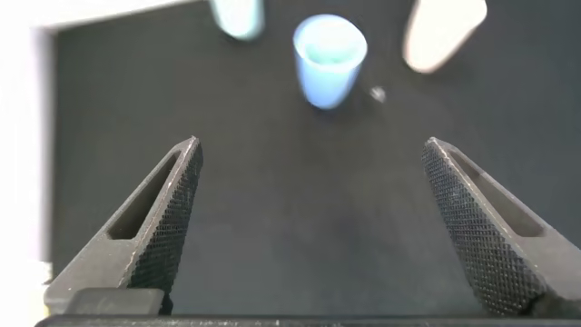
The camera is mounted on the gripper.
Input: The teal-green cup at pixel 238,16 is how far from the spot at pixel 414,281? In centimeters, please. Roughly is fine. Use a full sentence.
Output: The Euclidean distance from the spot at pixel 414,281 to the teal-green cup at pixel 238,16 measures 43 centimetres.
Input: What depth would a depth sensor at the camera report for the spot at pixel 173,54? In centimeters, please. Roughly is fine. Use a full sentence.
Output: The image puts the spot at pixel 173,54 at a depth of 45 centimetres.
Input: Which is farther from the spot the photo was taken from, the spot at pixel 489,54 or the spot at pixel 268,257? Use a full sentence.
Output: When the spot at pixel 489,54 and the spot at pixel 268,257 are compared by camera distance, the farther is the spot at pixel 489,54.
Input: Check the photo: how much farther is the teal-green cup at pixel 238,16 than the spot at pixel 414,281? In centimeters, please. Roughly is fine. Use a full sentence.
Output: Taking the spot at pixel 414,281 as the reference, the teal-green cup at pixel 238,16 is farther away by 10 centimetres.
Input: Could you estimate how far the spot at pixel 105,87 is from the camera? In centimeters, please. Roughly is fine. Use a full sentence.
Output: From the lens, the spot at pixel 105,87 is about 44 centimetres away.
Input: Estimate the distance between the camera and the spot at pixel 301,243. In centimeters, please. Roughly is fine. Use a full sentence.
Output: In camera coordinates, the spot at pixel 301,243 has a depth of 36 centimetres.
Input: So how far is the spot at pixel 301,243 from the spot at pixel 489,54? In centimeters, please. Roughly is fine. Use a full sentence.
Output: A string stretched from the spot at pixel 301,243 to the spot at pixel 489,54 would measure 40 centimetres.
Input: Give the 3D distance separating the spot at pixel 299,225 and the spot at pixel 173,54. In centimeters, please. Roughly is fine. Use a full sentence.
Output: The straight-line distance between the spot at pixel 299,225 and the spot at pixel 173,54 is 32 centimetres.
